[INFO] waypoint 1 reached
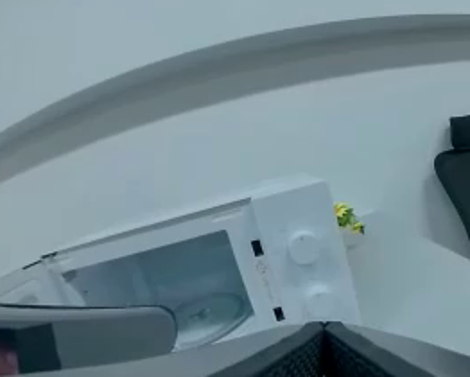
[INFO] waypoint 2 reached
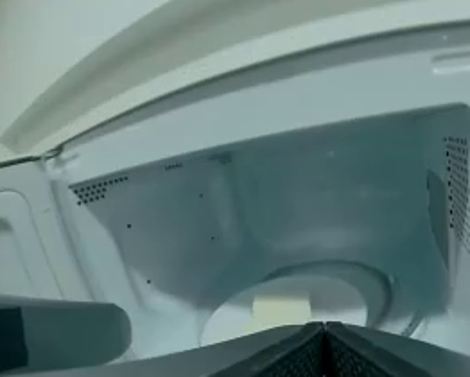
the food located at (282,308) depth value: 23.3 centimetres
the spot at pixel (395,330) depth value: 18.3 centimetres
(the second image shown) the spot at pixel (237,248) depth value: 42.9 centimetres
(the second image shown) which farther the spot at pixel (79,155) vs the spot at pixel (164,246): the spot at pixel (164,246)
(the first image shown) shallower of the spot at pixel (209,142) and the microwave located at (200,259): the microwave located at (200,259)
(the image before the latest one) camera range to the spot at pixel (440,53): 84.8 centimetres
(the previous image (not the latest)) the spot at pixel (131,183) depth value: 108.3 centimetres
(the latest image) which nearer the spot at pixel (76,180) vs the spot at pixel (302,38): the spot at pixel (302,38)
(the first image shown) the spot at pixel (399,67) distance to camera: 88.8 centimetres
